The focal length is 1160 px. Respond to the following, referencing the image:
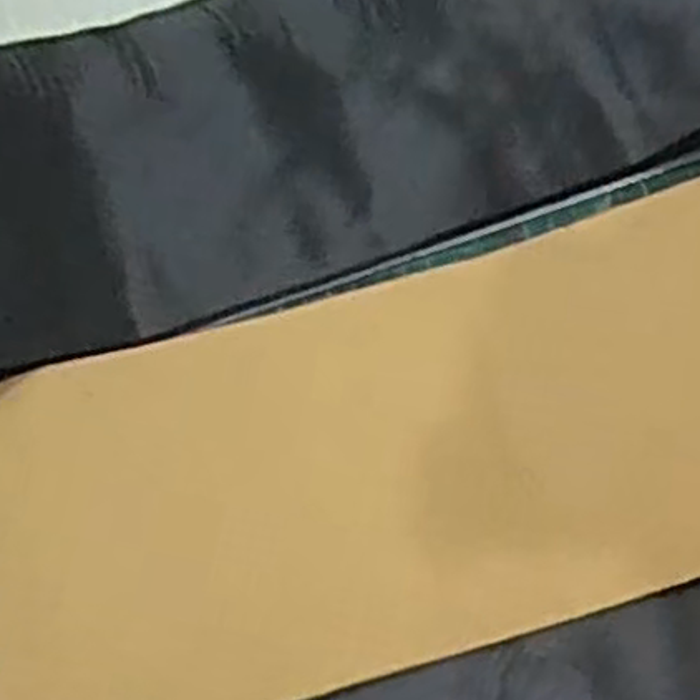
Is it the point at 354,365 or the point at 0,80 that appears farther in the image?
the point at 0,80

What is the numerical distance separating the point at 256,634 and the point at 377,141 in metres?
0.200

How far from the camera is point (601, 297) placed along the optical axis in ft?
1.431

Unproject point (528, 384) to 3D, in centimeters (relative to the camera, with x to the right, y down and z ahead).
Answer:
(6.7, 1.3, 43.3)

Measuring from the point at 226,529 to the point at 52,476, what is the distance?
0.066 meters

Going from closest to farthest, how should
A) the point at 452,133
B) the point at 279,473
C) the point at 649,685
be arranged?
the point at 649,685 < the point at 279,473 < the point at 452,133

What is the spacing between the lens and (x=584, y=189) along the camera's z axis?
1.490ft

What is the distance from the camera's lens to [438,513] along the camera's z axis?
418 millimetres

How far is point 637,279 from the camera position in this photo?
0.434m

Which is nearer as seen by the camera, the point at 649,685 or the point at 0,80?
the point at 649,685

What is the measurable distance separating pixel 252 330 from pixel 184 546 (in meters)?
0.084

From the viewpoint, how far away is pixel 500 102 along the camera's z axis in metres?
0.470

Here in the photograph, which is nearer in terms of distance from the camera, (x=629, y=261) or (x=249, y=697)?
(x=249, y=697)

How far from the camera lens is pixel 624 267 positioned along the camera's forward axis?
0.436 meters

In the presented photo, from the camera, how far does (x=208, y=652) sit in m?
0.402

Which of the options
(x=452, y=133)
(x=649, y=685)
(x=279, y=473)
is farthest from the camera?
(x=452, y=133)

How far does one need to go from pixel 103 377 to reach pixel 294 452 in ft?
0.250

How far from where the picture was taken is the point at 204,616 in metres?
0.408

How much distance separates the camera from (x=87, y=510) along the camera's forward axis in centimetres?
42.6

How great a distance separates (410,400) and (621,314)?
86 millimetres

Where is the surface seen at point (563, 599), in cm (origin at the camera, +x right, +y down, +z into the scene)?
(7.3, 8.6, 39.6)

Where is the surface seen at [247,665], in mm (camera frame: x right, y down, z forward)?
(-34, 106, 398)

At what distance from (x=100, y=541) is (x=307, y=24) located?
0.227m
